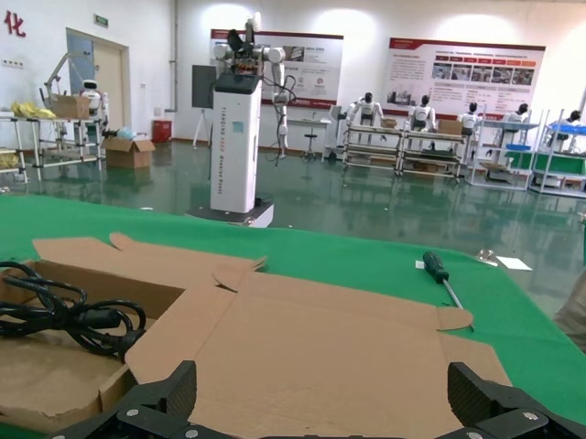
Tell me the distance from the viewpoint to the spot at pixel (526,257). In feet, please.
10.2 feet
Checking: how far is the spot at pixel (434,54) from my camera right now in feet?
20.1 feet
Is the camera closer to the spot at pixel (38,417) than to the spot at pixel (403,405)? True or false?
True
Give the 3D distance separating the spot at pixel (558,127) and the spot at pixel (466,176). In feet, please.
4.6 feet
